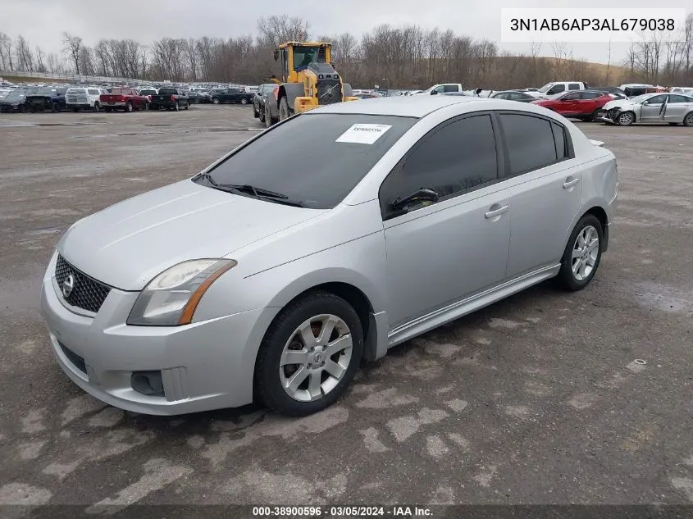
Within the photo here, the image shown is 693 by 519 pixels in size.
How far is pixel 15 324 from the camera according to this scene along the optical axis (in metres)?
4.22

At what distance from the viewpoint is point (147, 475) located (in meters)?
2.57

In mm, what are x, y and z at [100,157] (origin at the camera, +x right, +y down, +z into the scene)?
(-6264, -2589, 14250)

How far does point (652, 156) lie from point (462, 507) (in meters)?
14.1

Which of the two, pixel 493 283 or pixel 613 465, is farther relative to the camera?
pixel 493 283

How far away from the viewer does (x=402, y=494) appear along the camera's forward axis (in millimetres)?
2441

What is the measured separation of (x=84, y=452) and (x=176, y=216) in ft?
4.35

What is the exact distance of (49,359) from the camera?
3.67 m

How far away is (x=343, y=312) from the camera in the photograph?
3010mm

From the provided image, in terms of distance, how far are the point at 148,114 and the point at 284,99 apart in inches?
863

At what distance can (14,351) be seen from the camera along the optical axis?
3783mm

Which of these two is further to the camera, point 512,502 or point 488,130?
point 488,130

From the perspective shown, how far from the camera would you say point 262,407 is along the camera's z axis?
10.2 ft

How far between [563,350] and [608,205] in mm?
1733

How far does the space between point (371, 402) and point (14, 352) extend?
96.8 inches

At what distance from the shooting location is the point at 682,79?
75.4 meters

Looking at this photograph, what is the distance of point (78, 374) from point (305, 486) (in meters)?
1.34

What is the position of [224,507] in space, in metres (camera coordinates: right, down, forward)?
(-0.52, 1.05, 2.38)

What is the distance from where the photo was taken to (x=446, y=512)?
234 centimetres

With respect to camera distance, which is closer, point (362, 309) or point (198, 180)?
point (362, 309)

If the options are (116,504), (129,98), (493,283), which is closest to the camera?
(116,504)

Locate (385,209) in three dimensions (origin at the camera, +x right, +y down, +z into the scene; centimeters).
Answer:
(22, -29, 321)

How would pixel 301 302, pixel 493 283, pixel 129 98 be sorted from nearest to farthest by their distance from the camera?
pixel 301 302
pixel 493 283
pixel 129 98
